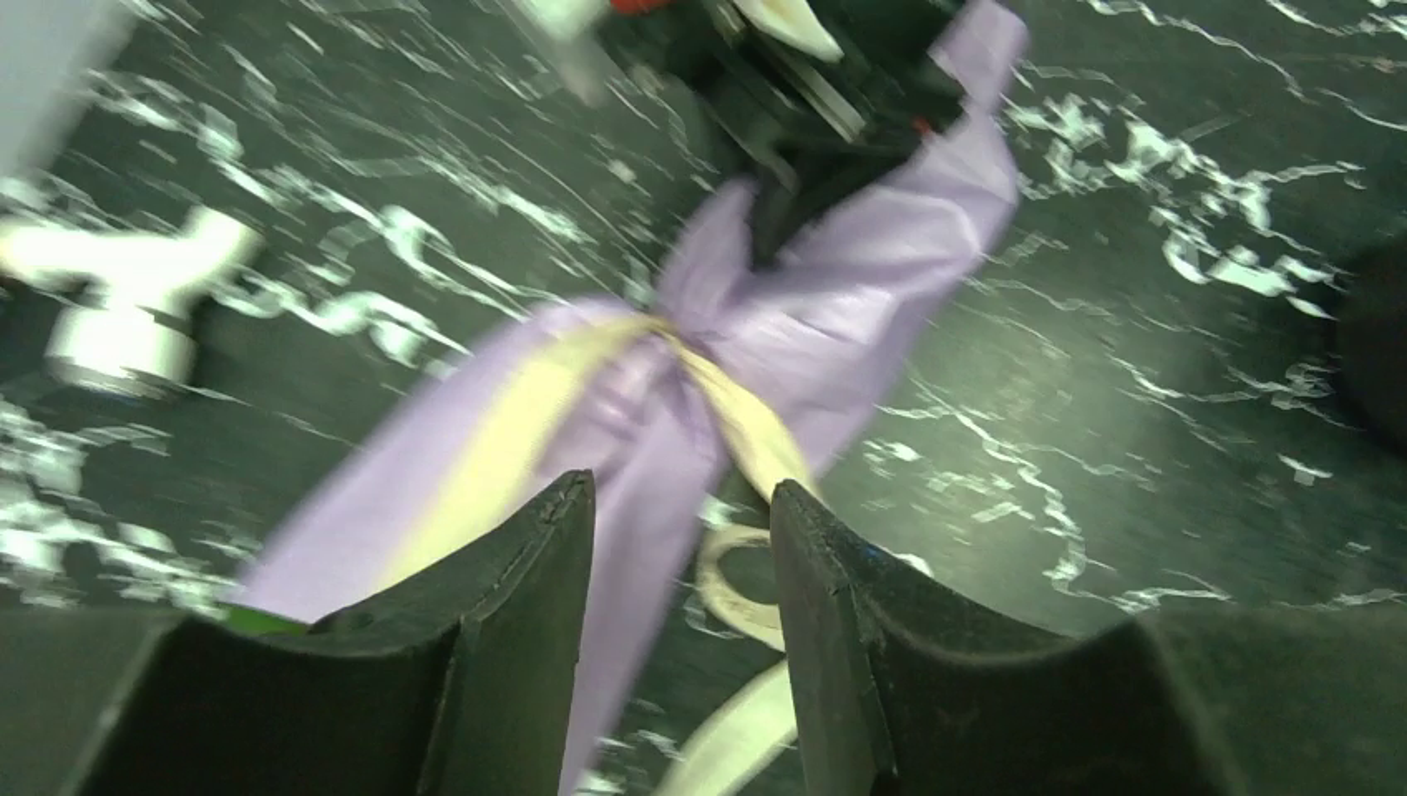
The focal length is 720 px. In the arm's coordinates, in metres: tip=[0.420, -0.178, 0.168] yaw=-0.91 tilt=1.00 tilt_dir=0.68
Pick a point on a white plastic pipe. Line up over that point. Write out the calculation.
White plastic pipe: at (120, 344)
Spot straight below the gripper: (688, 492)
Gap right in the picture ≈ -0.230 m
Gap up in the picture ≈ 0.058 m
Picture right, in the arm's axes = (cos(yaw), sin(yaw)) = (cos(-0.91), sin(-0.91)) = (0.614, -0.790)
Picture up, in the arm's axes = (-sin(yaw), cos(yaw)) = (0.790, 0.614)
Move = gap right × picture right + gap up × picture up = -0.230 × (0.614, -0.790) + 0.058 × (0.790, 0.614) = (-0.095, 0.217) m
New position = tip + move = (0.420, -0.178) + (-0.095, 0.217) = (0.325, 0.039) m
Length of the move = √((-0.095)² + 0.217²) = 0.237 m
Lined up before the move (within 0.02 m)? 0.237 ≥ 0.02, so no
